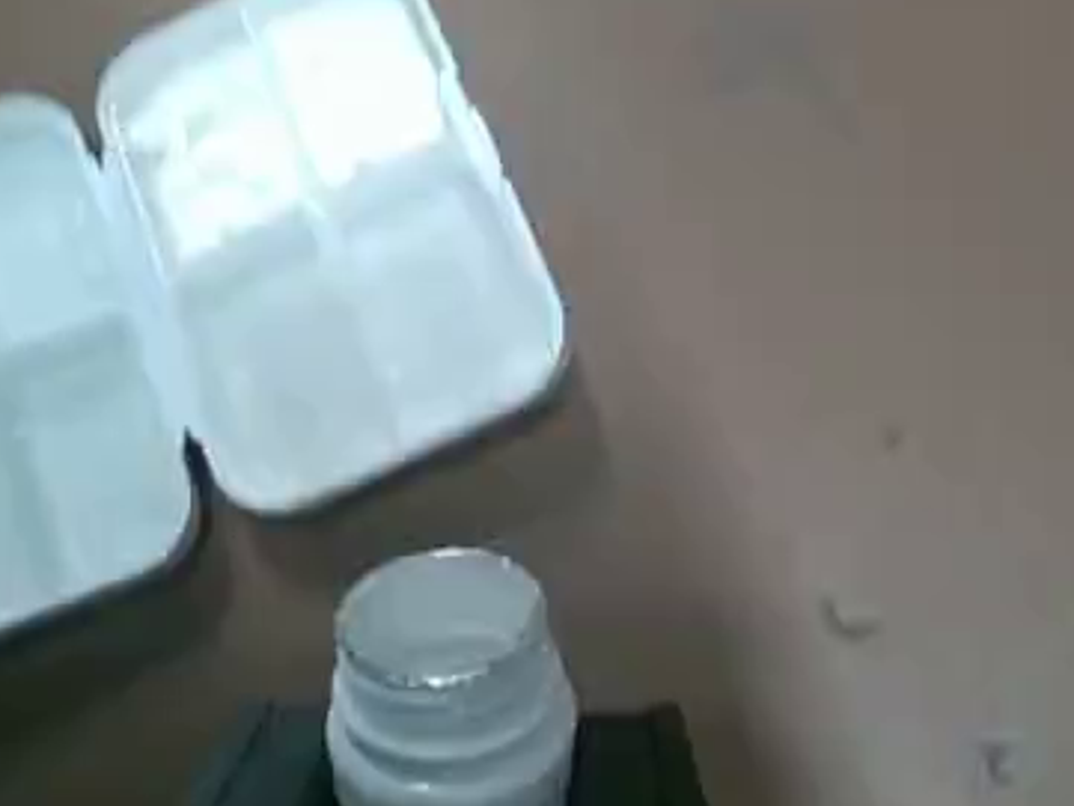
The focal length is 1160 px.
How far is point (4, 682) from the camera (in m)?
0.233
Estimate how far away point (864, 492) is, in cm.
22.3
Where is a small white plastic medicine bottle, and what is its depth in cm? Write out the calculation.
Pixel: (441, 703)
Edges: (334, 777), (569, 777)
Span in the image = 569 − 334 = 235 px
Real span ≈ 2.6 cm
Depth = focal length × real span ÷ span in the image = 1160 × 2.6 ÷ 235 = 12.8 cm
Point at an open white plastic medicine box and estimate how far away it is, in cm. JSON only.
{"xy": [141, 379], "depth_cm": 23.0}
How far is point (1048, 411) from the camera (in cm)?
22.3
